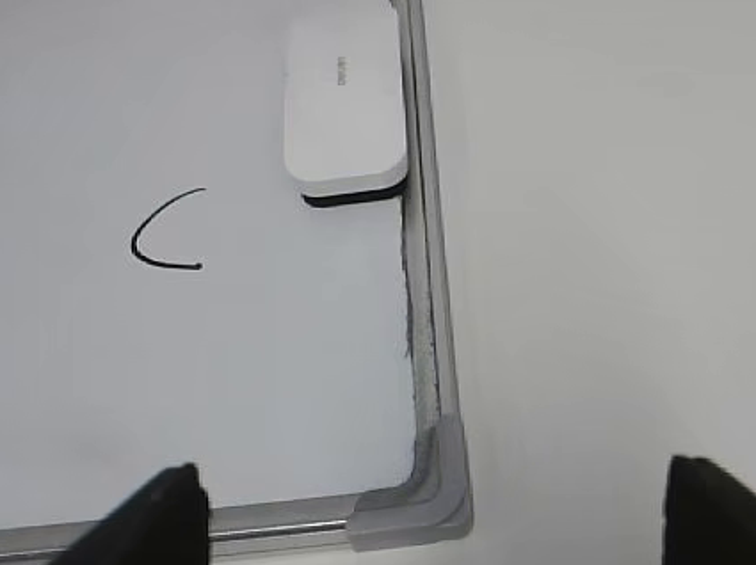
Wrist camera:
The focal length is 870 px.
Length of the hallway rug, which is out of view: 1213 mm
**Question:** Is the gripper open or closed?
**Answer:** The gripper is open.

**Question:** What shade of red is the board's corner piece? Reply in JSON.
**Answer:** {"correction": "The corner piece isn't red.", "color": "grey"}

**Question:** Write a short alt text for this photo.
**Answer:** A white eraser and a curved black mark on a whiteboard, seen between dark gripper fingers.

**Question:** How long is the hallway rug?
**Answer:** 1213 mm

**Question:** am I lined up on the eraser at <342, 105> to within 0.7 inches
Reply YES or NO.
**Answer:** NO

